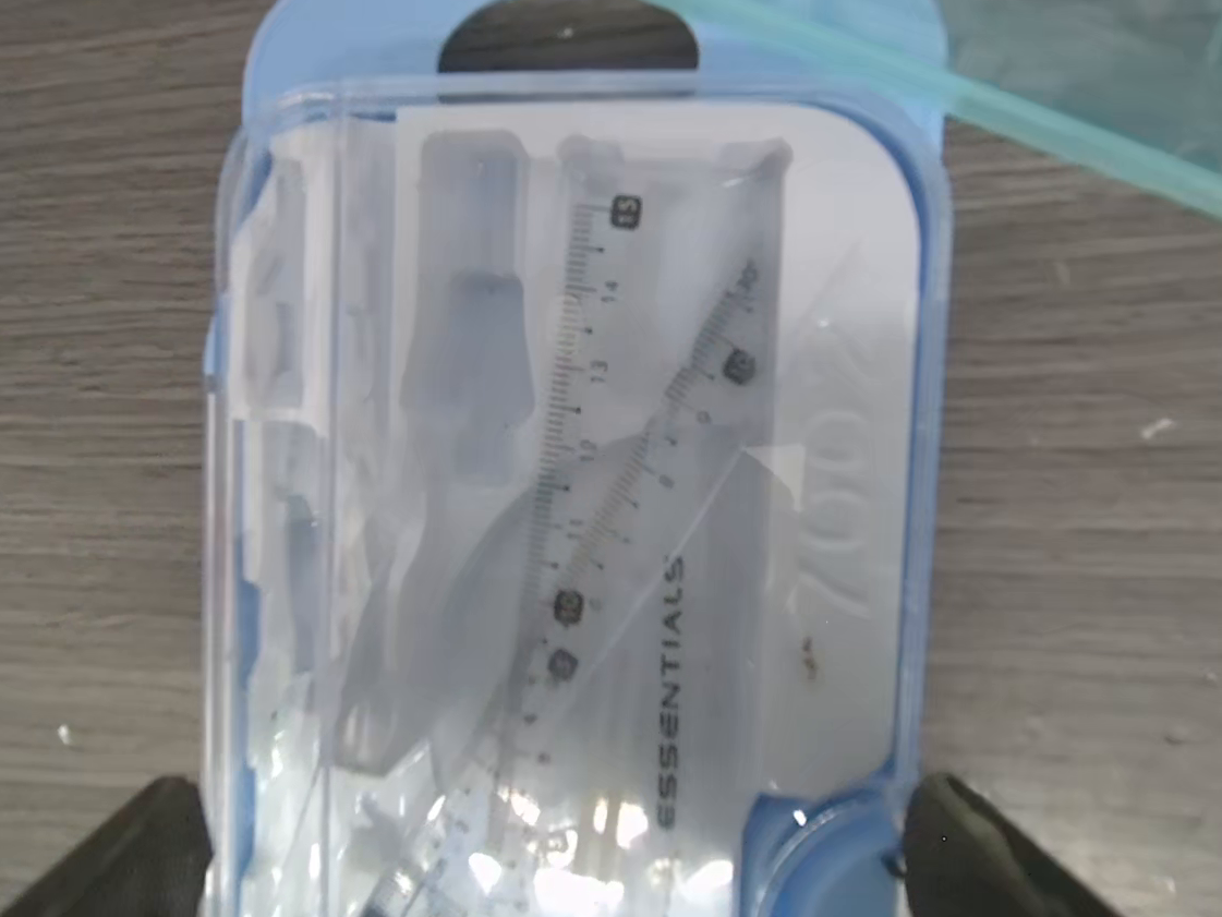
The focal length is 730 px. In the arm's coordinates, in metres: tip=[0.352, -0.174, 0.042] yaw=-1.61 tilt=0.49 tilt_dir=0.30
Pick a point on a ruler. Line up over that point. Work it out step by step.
Ruler: at (605, 333)
Spot straight below the gripper: (558, 735)
Gap right in the picture ≈ 0.011 m
Gap up in the picture ≈ 0.059 m
Picture right, in the arm's axes = (cos(yaw), sin(yaw)) = (cos(-1.61), sin(-1.61)) = (-0.039, -0.999)
Picture up, in the arm's axes = (-sin(yaw), cos(yaw)) = (0.999, -0.039)
Move = gap right × picture right + gap up × picture up = 0.011 × (-0.039, -0.999) + 0.059 × (0.999, -0.039) = (0.059, -0.013) m
Target = tip + move = (0.352, -0.174) + (0.059, -0.013) = (0.411, -0.187) m
Distance to move = √(0.059² + (-0.013)²) = 0.060 m
Already lined up (within 0.02 m)? 0.060 ≥ 0.02, so no
